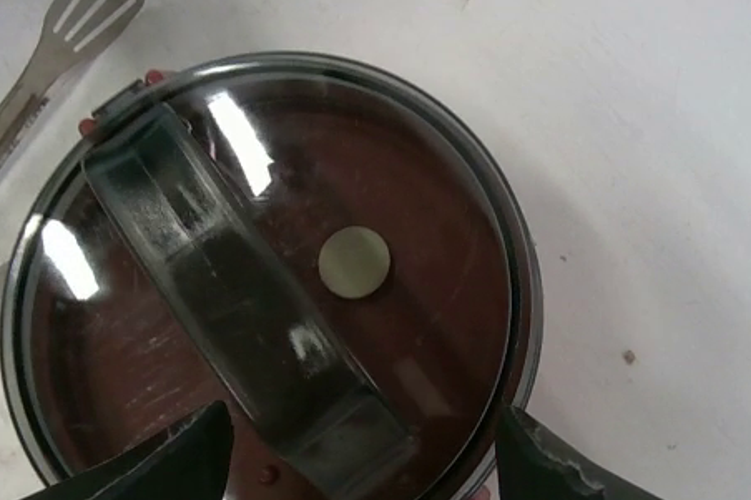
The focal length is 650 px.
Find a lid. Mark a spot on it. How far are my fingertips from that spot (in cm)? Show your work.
Where the fingertips would meet: pixel (361, 421), depth ≈ 14.9 cm
Lid: pixel (258, 281), depth ≈ 13.4 cm
Ahead = object depth - fingertip depth = 13.4 - 14.9 = -1.5 cm
Right of the fingertips ≈ -2.1 cm
Down from the fingertips ≈ -3.0 cm
Total distance = sqrt(ahead^2 + right^2 + down^2) = sqrt((-1.5)^2 + (-2.1)^2 + (-3.0)^2) = 4.0 cm
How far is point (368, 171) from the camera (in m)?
0.184
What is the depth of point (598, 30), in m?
0.331
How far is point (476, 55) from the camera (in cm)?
33.7
